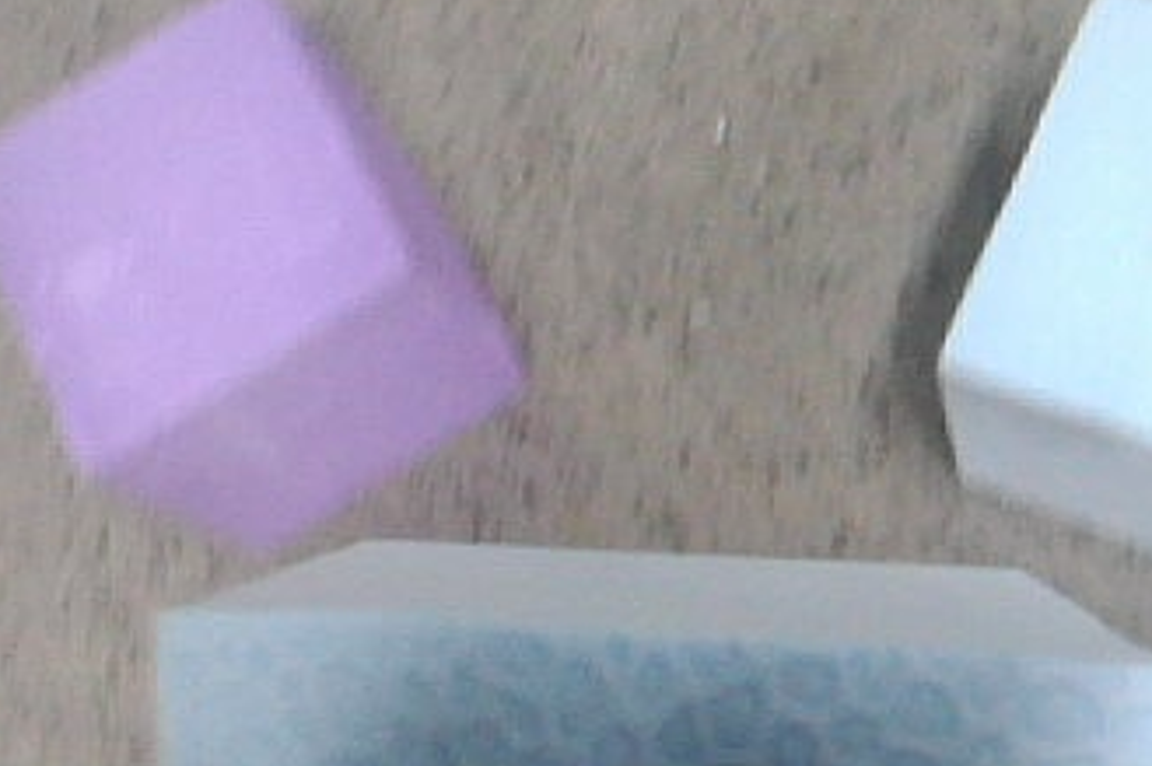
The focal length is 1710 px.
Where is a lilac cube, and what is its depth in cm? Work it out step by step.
Location: (260, 327)
Endpoints: (91, 75), (358, 490)
Apparent span = √((358 − 91)² + (490 − 75)²) = 493 px
Physical span ≈ 8.2 cm
Depth = focal length × physical span ÷ apparent span = 1710 × 8.2 ÷ 493 = 28.4 cm
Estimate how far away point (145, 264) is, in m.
0.268
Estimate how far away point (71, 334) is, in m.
0.267
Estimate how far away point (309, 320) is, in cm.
25.9
